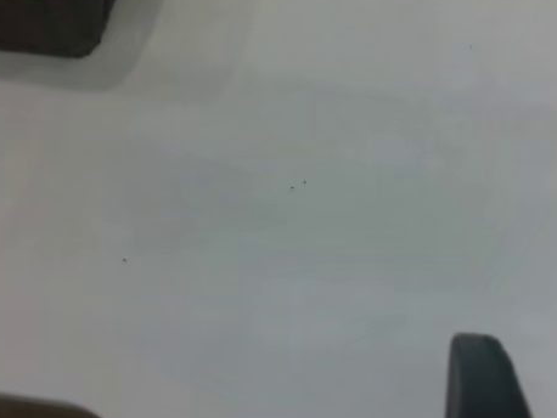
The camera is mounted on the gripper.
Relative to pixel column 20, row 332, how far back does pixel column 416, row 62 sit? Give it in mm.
approx. 72 mm
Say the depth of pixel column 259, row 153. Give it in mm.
approx. 481 mm
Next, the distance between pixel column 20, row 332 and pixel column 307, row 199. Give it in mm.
approx. 185 mm
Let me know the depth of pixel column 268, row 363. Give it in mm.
approx. 421 mm
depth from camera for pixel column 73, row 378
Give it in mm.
approx. 422 mm
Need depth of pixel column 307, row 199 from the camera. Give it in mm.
approx. 465 mm
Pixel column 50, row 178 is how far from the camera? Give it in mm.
approx. 478 mm
